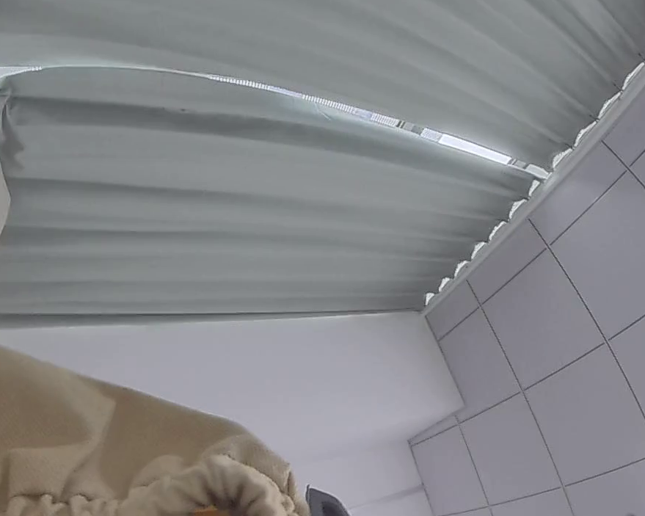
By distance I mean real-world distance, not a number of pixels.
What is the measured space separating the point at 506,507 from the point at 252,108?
8.745 ft

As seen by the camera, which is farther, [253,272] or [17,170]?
[253,272]

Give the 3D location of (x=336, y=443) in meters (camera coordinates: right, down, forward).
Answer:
(0.099, 1.133, 2.168)

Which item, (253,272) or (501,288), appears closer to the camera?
(253,272)

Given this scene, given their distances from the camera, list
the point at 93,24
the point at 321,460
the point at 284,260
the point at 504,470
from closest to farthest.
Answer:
the point at 93,24, the point at 284,260, the point at 504,470, the point at 321,460

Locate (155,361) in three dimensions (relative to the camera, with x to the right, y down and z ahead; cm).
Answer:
(-88.4, 53.9, 184.6)

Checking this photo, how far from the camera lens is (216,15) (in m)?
0.98

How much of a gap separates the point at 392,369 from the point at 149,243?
5.683 ft

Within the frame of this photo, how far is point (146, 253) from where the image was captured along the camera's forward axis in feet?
5.21

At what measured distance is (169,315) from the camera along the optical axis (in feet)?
6.46

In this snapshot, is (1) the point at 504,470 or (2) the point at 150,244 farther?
(1) the point at 504,470

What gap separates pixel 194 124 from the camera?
1219 millimetres

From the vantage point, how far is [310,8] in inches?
41.39

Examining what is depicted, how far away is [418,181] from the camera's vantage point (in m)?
1.75

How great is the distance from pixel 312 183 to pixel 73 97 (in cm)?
94.3

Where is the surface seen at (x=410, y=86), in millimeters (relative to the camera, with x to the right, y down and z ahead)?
(335, -647, 1373)

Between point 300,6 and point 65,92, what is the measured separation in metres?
0.77

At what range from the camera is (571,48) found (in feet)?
4.50

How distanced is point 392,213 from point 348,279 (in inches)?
20.94

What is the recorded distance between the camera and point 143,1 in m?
0.89

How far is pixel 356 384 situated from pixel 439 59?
182.1 centimetres

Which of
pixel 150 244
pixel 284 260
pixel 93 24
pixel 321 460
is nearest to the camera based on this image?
pixel 93 24

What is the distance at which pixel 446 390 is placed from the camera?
2.54 meters
